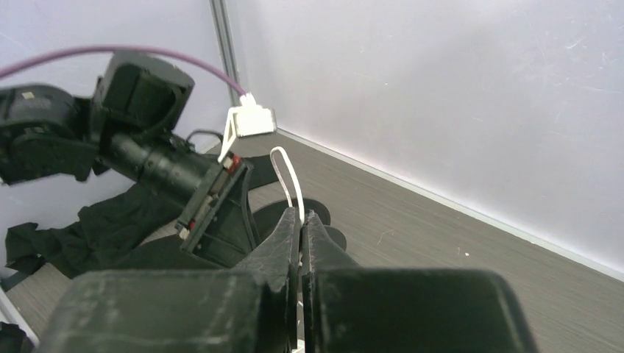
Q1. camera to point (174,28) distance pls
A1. Roughly 77.8 cm from the viewpoint.

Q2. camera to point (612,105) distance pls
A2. Roughly 48.8 cm from the viewpoint.

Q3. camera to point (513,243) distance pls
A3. Roughly 66.9 cm from the viewpoint.

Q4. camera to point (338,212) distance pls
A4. Roughly 74.2 cm from the viewpoint.

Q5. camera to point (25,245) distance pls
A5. Roughly 62.1 cm from the viewpoint.

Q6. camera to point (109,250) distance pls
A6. Roughly 63.5 cm from the viewpoint.

